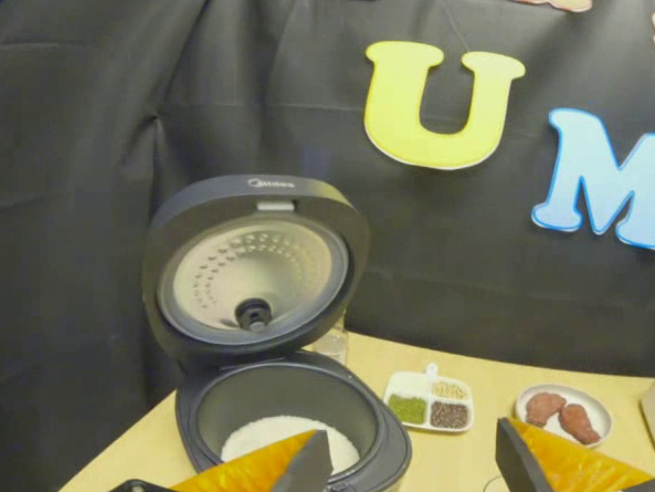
Point <412, 212> is how far from the camera?
1. 31.3cm
2. 55.3cm
2
quick q: point <551, 218> under 100cm from the cam?
1. No
2. Yes
2
Can you measure point <465, 42> to point <605, 212>?
1. 38.9cm
2. 84.0cm
1
So how far away from us is point <465, 42> in this picture?
1. 97.1cm
2. 43.5cm
3. 65.0cm
2
I need to know which is nearer the camera, point <605, 212> or point <289, 34>.
1. point <605, 212>
2. point <289, 34>
1
how far apart point <516, 128> and point <289, 34>
1. 41.8cm
2. 27.2cm
1
Would point <516, 128> be more than 30cm from the camera in this shot?
1. Yes
2. No
1
